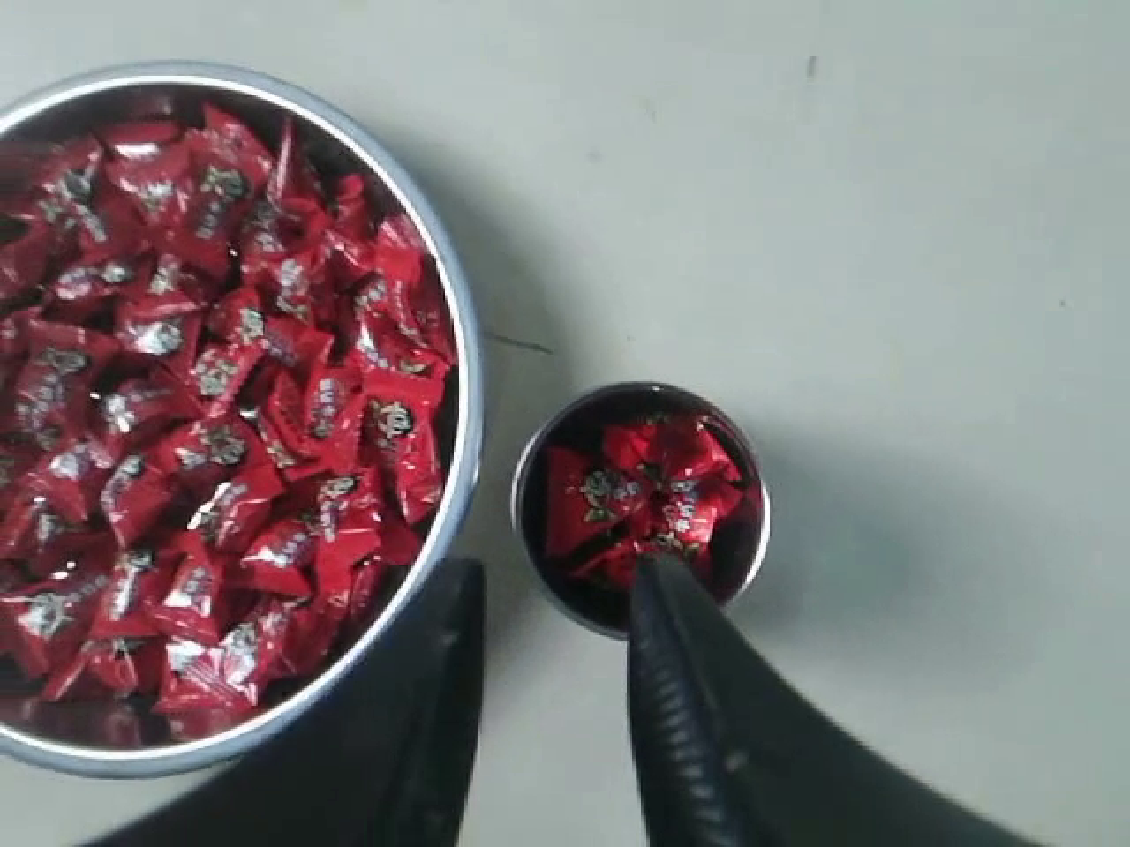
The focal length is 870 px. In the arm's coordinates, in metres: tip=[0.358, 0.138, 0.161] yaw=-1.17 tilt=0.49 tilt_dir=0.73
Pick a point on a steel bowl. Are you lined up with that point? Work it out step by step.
Steel bowl: pixel (96, 740)
Where the gripper would land: (626, 544)
Error right in the image ≈ -0.168 m
Error up in the image ≈ -0.067 m
Image right, in the arm's axes = (cos(yaw), sin(yaw)) = (cos(-1.17), sin(-1.17)) = (0.390, -0.921)
Image up, in the arm's axes = (-sin(yaw), cos(yaw)) = (0.921, 0.390)
Move = error right · image right + error up · image up = -0.168 · (0.390, -0.921) + (-0.067) · (0.921, 0.390) = (-0.127, 0.129) m
Target = tip + move = (0.358, 0.138) + (-0.127, 0.129) = (0.231, 0.267) m
Distance to move = √((-0.127)² + 0.129²) = 0.181 m
Lined up (within 0.02 m)? 0.181 ≥ 0.02, so no
